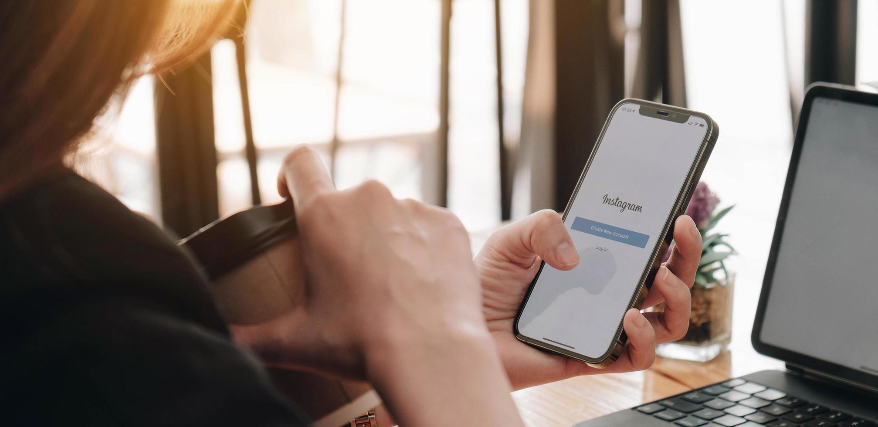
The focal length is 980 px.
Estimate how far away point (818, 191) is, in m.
0.57
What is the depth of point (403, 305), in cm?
39.5
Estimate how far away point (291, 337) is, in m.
0.41
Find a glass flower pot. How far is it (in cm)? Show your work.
Position in the image: (705, 323)
Endpoints: (684, 359), (733, 274)
Apparent span = √((733 − 684)² + (359 − 274)²) = 98 px
True span ≈ 6.5 cm
Depth = focal length × true span / apparent span = 980 × 6.5 / 98 = 65.0 cm
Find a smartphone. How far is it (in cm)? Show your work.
Position in the image: (616, 228)
Endpoints: (558, 352), (677, 107)
Apparent span = √((677 − 558)² + (352 − 107)²) = 272 px
True span ≈ 15.5 cm
Depth = focal length × true span / apparent span = 980 × 15.5 / 272 = 55.8 cm
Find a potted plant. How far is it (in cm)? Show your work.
Position in the image: (707, 286)
Endpoints: (701, 359), (709, 187)
Apparent span = √((709 − 701)² + (359 − 187)²) = 172 px
True span ≈ 11.4 cm
Depth = focal length × true span / apparent span = 980 × 11.4 / 172 = 65.0 cm
